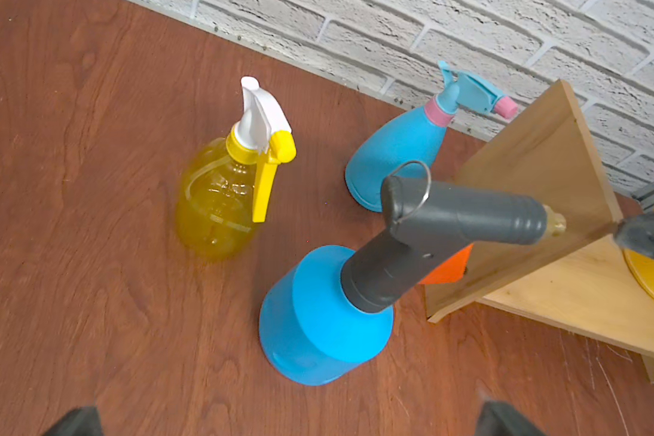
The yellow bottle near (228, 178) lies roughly 251 mm from the fingertips.
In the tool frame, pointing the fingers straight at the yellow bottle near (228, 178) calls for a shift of 54 mm left and 54 mm down.
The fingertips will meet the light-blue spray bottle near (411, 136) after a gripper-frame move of 127 mm right, 58 mm down and 348 mm forward.
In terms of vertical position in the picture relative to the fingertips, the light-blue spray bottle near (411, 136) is further up.
